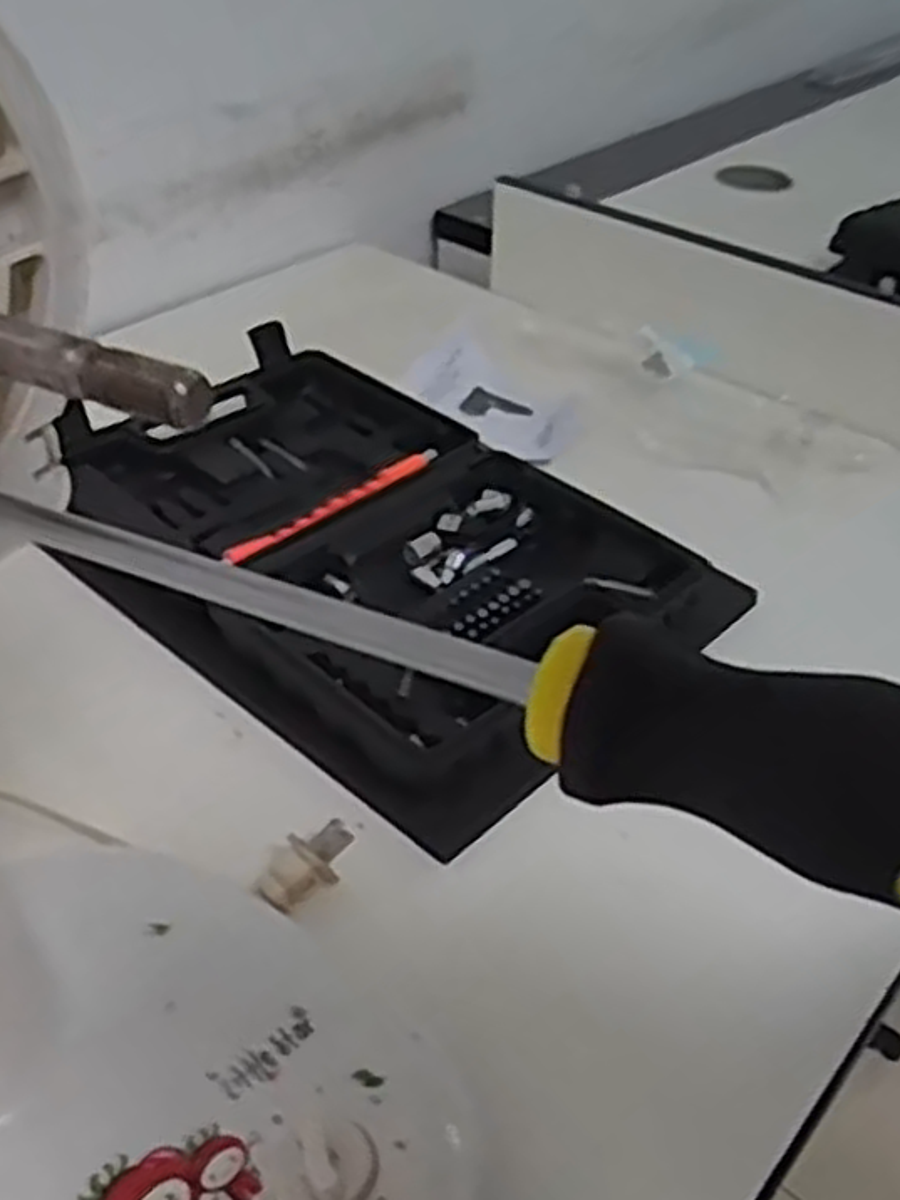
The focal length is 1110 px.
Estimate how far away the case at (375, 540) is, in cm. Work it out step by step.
Edge pixels: (69, 405), (547, 778)
Physical size ~ 34.1 cm
Size in the image = sqrt((547 - 69)**2 + (778 - 405)**2) = 606 px
Distance = focal length * physical size / size in the image = 1110 * 34.1 / 606 = 62.5 cm
